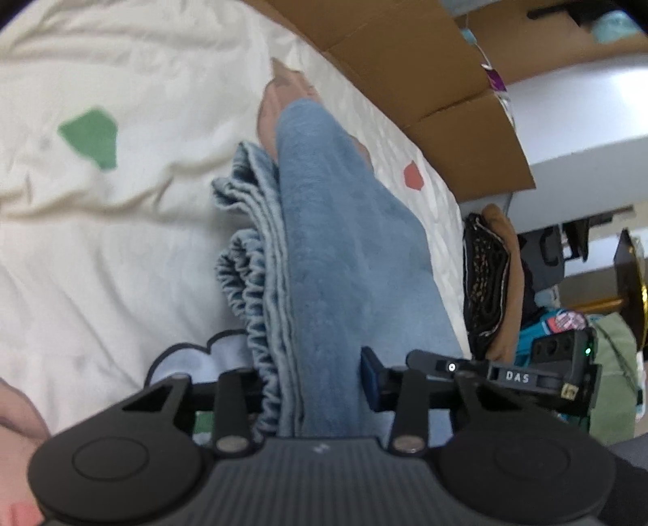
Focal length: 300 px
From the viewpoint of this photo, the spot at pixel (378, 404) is 9cm away.
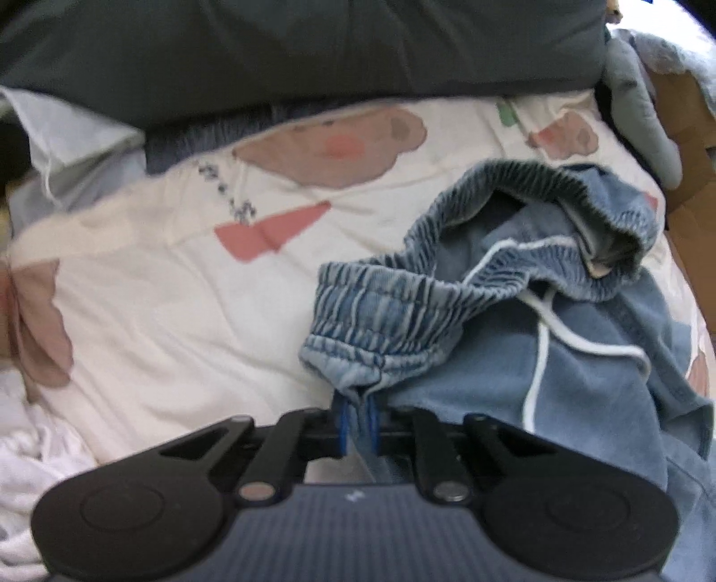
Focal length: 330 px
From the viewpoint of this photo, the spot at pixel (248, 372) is 21cm away.
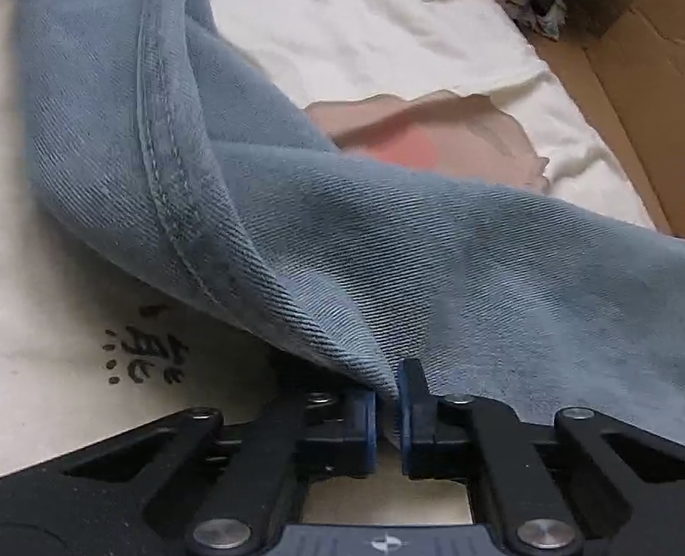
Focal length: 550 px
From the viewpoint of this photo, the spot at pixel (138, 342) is 15cm away.
